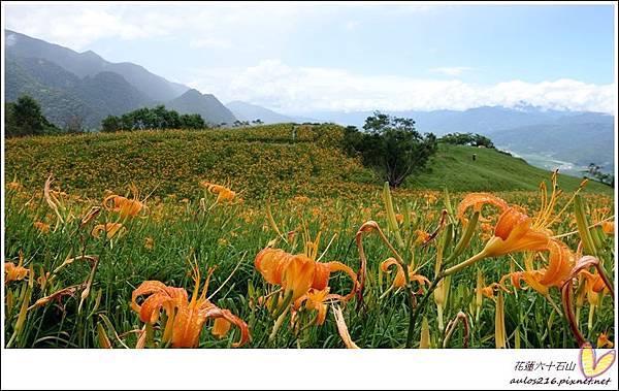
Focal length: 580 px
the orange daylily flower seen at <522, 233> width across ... 0.105 metres
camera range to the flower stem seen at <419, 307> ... 0.489 metres
